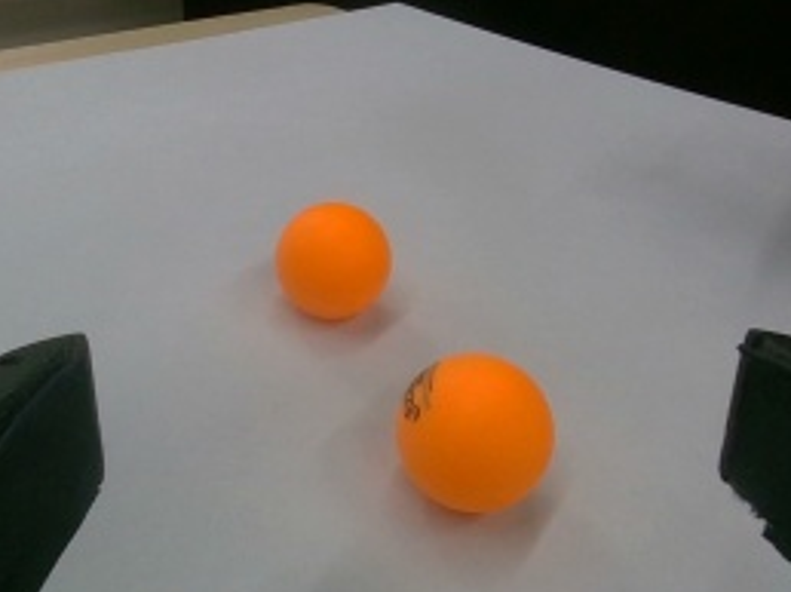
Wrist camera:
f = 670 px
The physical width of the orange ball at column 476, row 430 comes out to 4 centimetres.
